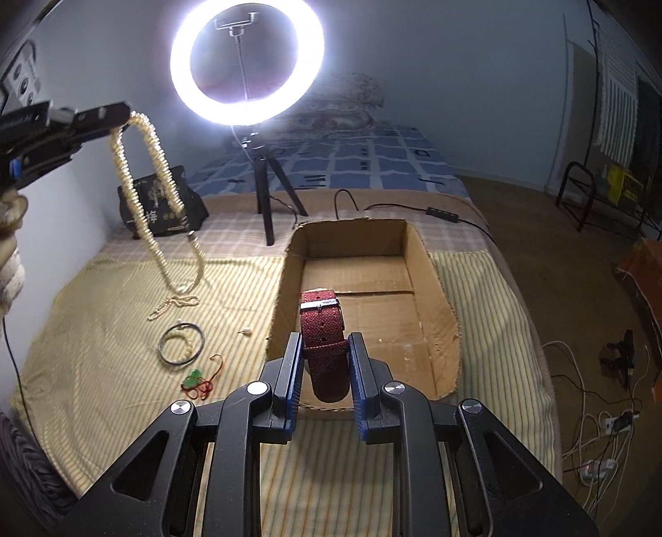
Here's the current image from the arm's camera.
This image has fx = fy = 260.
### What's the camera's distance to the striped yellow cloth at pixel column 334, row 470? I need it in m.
0.186 m

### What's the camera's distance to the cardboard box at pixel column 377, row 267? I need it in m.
0.371 m

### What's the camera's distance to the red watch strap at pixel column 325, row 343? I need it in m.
0.107 m

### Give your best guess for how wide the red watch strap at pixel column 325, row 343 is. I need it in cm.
1.9 cm

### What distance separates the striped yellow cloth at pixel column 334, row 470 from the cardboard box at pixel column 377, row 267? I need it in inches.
10.9 in

